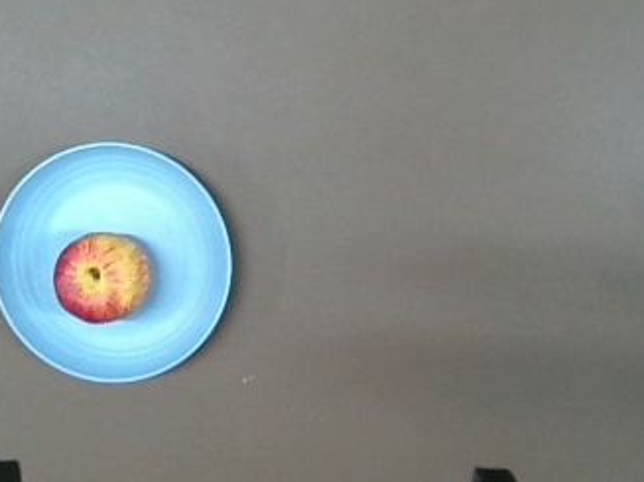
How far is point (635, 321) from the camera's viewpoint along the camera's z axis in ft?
2.17

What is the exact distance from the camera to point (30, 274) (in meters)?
0.64

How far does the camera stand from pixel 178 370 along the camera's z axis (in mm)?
659

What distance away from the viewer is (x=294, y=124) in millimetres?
640

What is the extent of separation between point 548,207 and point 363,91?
185 millimetres

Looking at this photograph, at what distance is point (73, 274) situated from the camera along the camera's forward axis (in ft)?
1.92

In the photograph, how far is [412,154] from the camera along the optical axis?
0.65 m

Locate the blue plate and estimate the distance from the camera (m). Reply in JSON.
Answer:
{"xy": [188, 227], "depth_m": 0.639}

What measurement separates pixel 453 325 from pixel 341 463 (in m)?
0.15

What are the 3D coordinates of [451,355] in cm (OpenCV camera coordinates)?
(11.1, 9.8, 66.2)

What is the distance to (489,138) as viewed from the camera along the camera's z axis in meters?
0.64

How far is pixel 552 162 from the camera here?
0.65 meters

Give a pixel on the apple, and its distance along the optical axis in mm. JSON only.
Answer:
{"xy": [105, 278], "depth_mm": 587}

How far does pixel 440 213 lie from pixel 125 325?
0.932 ft

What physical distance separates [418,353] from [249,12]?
0.32 m

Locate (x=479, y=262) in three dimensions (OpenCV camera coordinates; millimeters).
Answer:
(133, 18, 655)
